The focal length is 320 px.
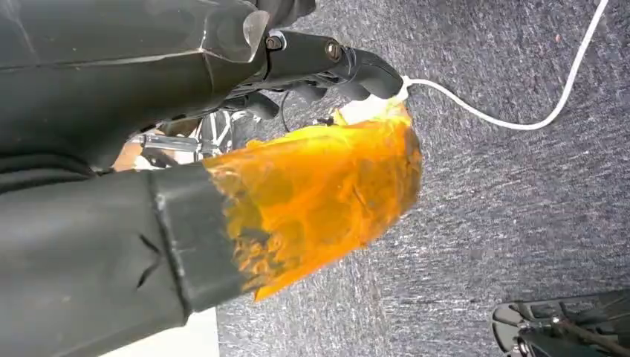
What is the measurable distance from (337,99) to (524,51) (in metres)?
0.363

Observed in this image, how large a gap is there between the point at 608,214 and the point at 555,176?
7.5 centimetres

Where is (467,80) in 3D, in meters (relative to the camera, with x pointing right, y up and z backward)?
(0.252, 0.170, -0.541)

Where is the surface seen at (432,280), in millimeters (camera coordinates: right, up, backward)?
(206, -185, -587)

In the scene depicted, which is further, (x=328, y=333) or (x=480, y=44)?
(x=328, y=333)

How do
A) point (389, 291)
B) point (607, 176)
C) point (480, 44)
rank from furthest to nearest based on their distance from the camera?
point (389, 291), point (480, 44), point (607, 176)

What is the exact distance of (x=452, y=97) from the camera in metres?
0.559

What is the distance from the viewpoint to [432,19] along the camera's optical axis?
590 mm

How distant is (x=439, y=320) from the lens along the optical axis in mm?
575

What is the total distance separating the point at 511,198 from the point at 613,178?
0.122m

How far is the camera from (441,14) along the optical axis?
0.578 metres

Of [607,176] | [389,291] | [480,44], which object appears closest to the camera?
[607,176]

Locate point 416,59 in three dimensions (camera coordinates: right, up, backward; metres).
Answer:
(0.185, 0.234, -0.612)

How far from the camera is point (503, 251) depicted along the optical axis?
50.0 centimetres

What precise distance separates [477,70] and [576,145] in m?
0.190

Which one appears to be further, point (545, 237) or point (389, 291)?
point (389, 291)

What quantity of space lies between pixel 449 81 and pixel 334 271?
0.482 metres

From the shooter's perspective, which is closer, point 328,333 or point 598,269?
point 598,269

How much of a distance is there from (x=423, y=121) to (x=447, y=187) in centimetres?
13.1

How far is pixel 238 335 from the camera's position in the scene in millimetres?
1084

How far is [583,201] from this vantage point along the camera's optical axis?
42.8 centimetres

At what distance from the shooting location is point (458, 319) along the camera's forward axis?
55.0cm

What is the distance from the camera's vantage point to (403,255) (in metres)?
0.629
